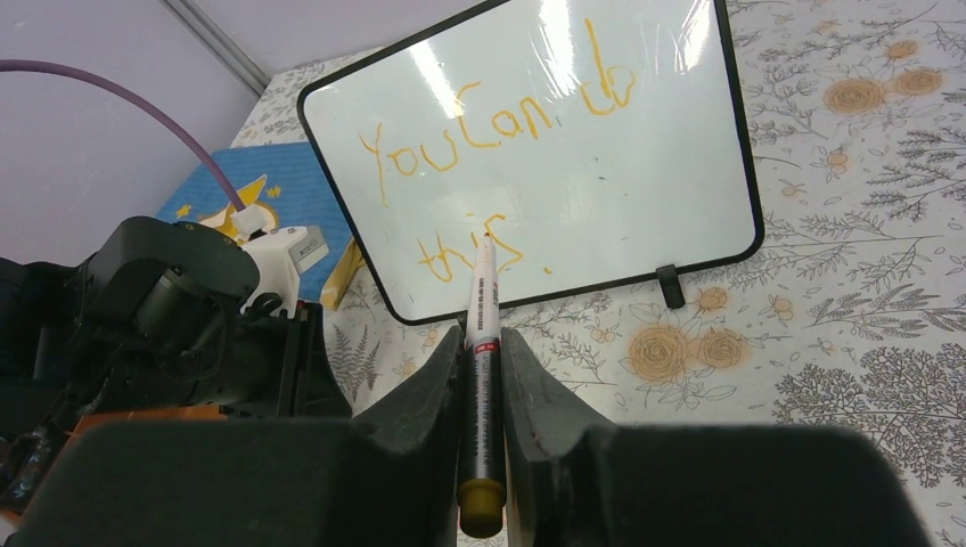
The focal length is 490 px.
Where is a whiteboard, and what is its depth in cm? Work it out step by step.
Pixel: (538, 125)
Edge pixels: (332, 186), (741, 107)
Span in pixels = √((741 − 332)² + (186 − 107)²) = 417 px
Real span ≈ 29.6 cm
Depth = focal length × real span / span in pixels = 490 × 29.6 / 417 = 34.8 cm
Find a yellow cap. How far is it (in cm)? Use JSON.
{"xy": [481, 495], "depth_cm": 9.4}
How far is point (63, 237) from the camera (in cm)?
67.3
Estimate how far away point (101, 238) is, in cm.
71.2
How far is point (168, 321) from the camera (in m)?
0.259
